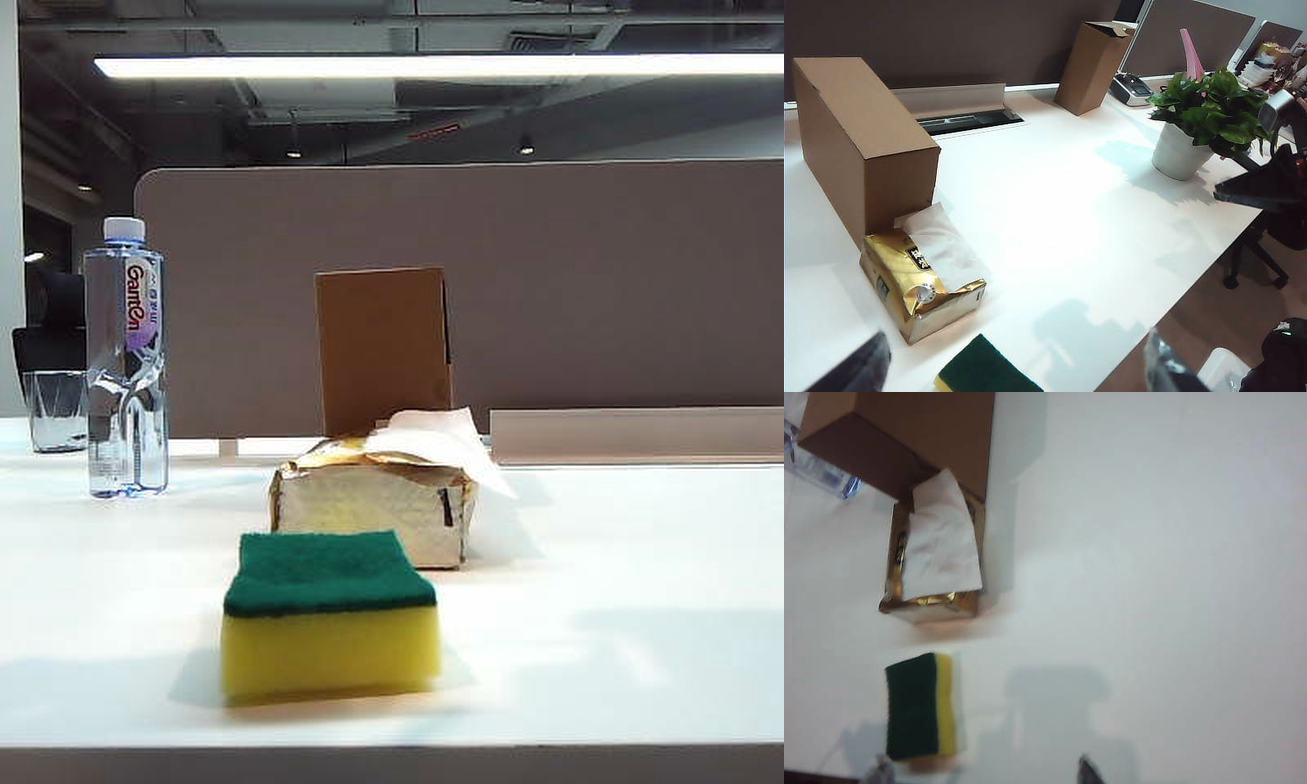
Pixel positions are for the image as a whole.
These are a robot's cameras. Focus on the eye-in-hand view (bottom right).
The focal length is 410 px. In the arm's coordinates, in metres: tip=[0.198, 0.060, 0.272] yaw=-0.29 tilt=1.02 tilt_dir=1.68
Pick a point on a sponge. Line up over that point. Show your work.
Sponge: pixel (921, 704)
Where the gripper would land: (1200, 762)
Error right in the image: about -0.254 m
Error up in the image: about 0.048 m
Image right, in the arm's axes = (cos(yaw), sin(yaw)) = (cos(-0.29), sin(-0.29)) = (0.958, -0.286)
Image up, in the arm's axes = (-sin(yaw), cos(yaw)) = (0.286, 0.958)
Move = error right * image right + error up * image up = -0.254 * (0.958, -0.286) + 0.048 * (0.286, 0.958) = (-0.230, 0.119) m
Goal = tip + move = (0.198, 0.060) + (-0.230, 0.119) = (-0.032, 0.179) m
Length of the move = sqrt((-0.230)^2 + 0.119^2) = 0.259 m
Lined up before moving (within 0.02 m)? 0.259 >= 0.02, so no
